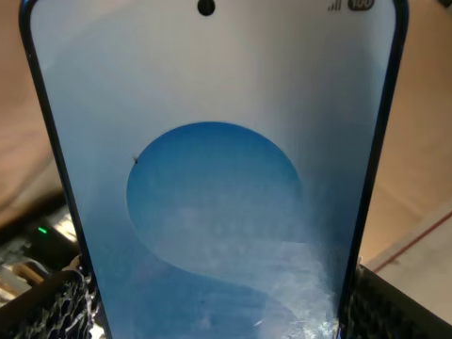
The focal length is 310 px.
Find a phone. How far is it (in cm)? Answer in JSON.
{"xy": [215, 99], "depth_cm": 7.1}
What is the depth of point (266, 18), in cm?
6.3
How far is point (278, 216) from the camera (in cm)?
8.1
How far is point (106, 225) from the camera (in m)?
0.085
